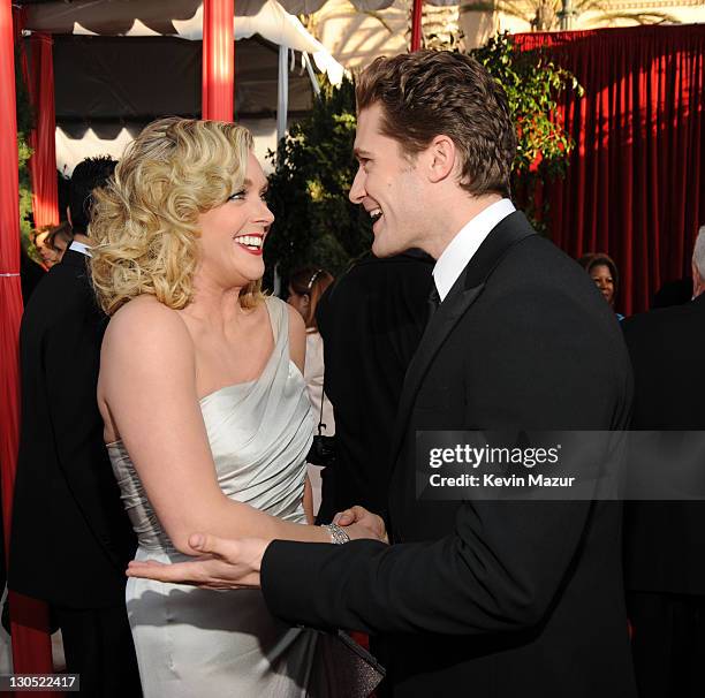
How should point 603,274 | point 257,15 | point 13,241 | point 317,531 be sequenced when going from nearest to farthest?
1. point 317,531
2. point 13,241
3. point 603,274
4. point 257,15

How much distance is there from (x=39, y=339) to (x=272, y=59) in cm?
673

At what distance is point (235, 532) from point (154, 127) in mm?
887

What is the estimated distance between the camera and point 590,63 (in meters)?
8.74

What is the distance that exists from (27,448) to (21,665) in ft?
2.47

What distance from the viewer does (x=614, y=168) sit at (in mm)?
8883

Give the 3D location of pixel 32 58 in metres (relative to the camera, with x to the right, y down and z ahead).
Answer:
(-2.73, -2.48, 7.75)

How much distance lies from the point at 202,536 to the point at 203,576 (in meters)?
0.07

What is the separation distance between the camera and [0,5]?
268cm

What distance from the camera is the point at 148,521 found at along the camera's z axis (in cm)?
187

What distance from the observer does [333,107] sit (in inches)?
237

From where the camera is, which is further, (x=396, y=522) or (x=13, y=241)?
(x=13, y=241)

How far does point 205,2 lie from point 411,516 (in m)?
2.75

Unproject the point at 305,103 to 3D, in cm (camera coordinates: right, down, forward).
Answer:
(-45, -238, 879)

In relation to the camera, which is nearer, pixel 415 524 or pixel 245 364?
pixel 415 524

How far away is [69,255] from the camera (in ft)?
8.31

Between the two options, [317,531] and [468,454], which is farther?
[317,531]

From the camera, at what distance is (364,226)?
585 centimetres

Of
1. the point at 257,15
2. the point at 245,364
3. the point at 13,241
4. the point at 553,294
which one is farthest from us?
the point at 257,15

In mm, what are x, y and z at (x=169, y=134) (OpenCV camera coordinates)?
(-381, -448, 1896)

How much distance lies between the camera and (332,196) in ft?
19.8

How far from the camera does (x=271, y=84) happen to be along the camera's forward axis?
28.3ft

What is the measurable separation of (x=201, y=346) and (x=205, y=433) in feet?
0.85
